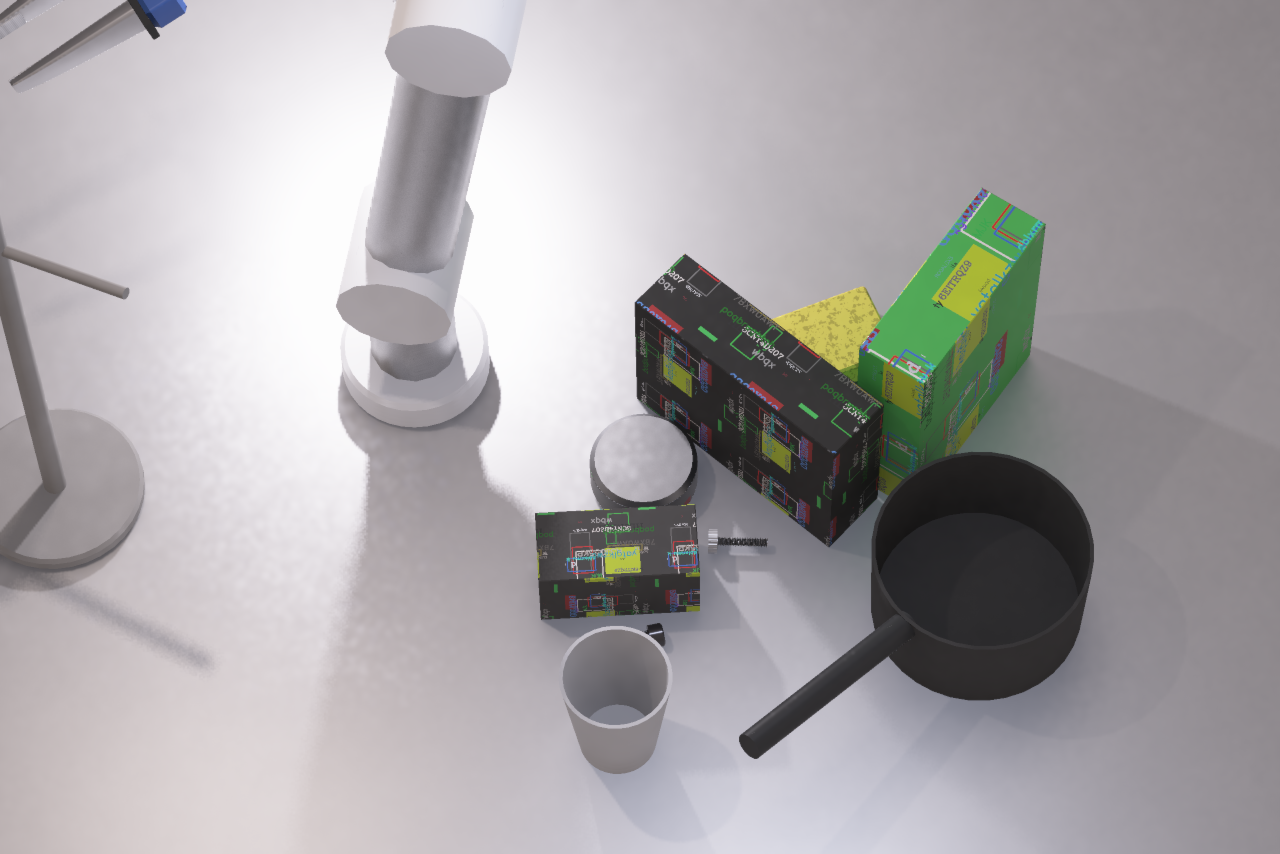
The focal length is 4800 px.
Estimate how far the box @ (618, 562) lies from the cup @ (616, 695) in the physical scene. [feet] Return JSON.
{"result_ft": 0.3}
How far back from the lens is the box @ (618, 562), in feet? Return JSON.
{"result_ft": 12.1}
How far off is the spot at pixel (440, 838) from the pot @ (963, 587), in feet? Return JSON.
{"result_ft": 1.5}
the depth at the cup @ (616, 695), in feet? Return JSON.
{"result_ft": 12.1}
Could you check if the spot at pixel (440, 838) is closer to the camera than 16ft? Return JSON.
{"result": true}
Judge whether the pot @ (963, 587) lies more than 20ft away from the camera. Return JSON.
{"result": false}
